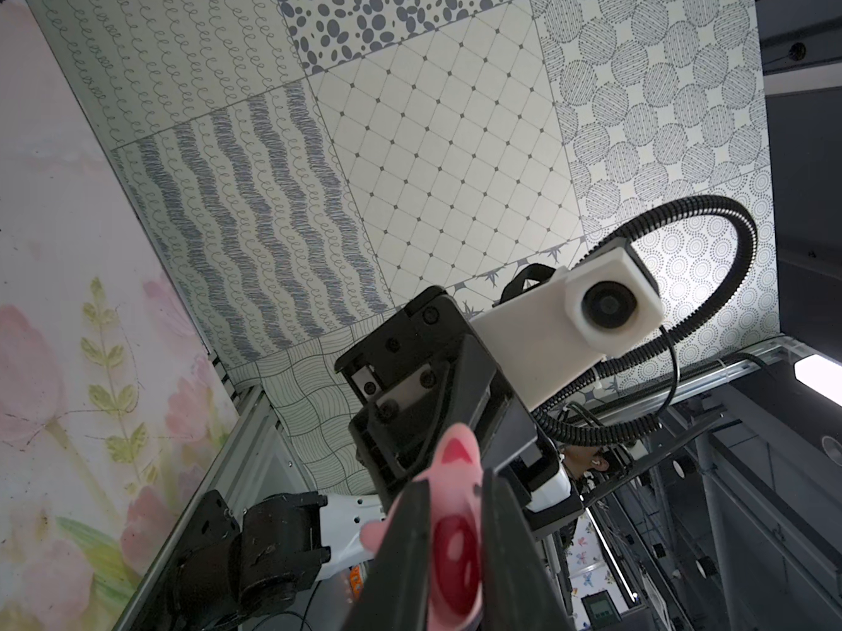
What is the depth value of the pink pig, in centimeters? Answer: 10
